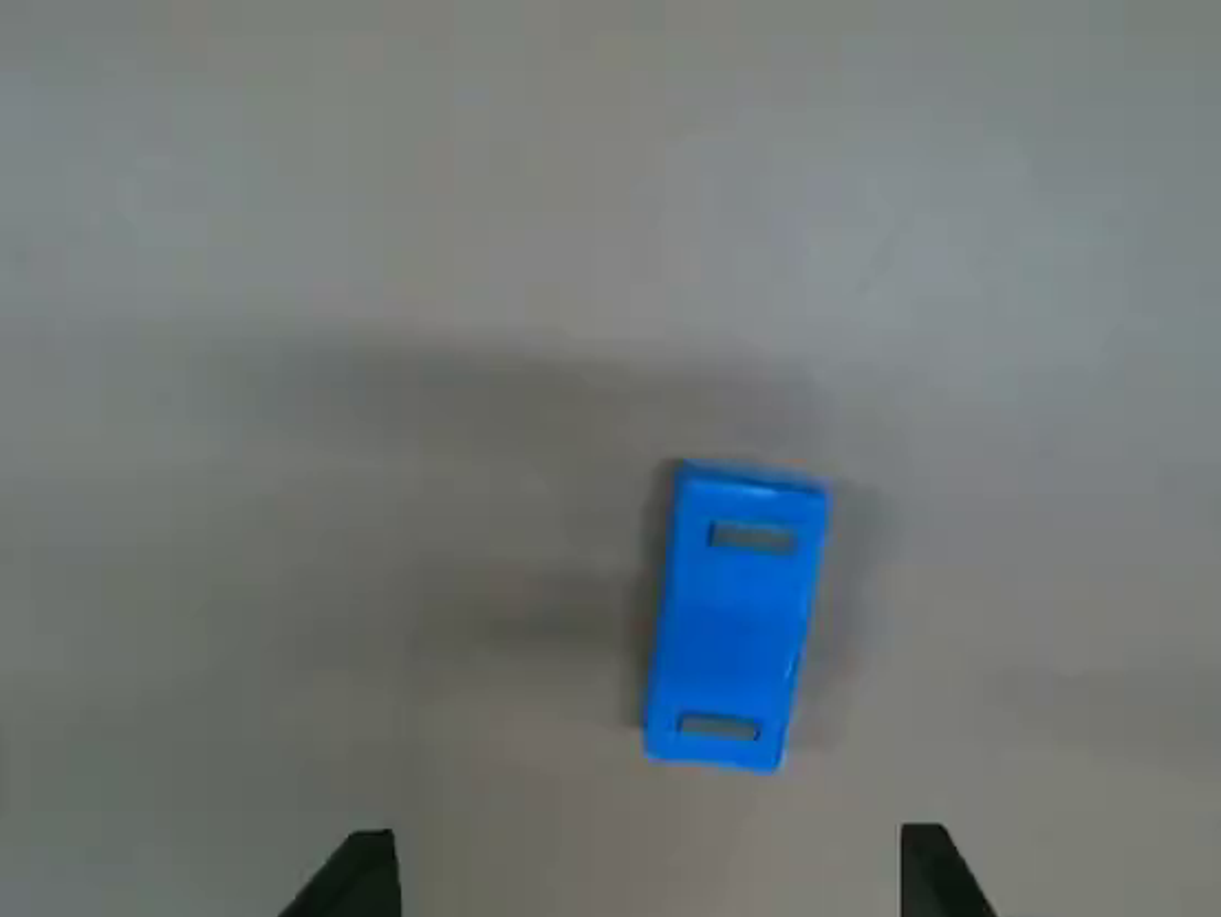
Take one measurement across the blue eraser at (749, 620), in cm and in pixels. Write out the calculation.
Physical size ≈ 5.2 cm
Opposite edges: (660, 608), (806, 628)
Size in the image = sqrt((806 - 660)^2 + (628 - 608)^2) = 147 px
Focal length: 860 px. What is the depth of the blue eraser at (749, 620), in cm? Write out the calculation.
Distance = focal length * physical size / size in the image = 860 * 5.2 / 147 = 30.4 cm
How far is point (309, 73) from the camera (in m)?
0.288
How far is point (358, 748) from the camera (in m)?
0.349
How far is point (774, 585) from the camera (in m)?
0.295
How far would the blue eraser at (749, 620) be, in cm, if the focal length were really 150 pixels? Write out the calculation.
Distance = focal length * physical size / size in the image = 150 * 5.2 / 147 = 5.3 cm
